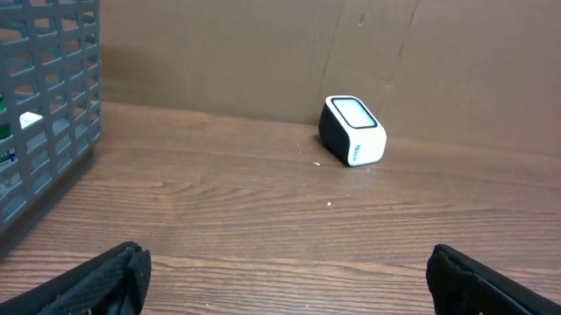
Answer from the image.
For the TCP to aim directly at the grey plastic lattice basket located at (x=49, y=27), the required in-plane correction is 198 millimetres left and 67 millimetres up.
The grey plastic lattice basket lies ahead of the gripper tips, along the gripper axis, by 195 millimetres.
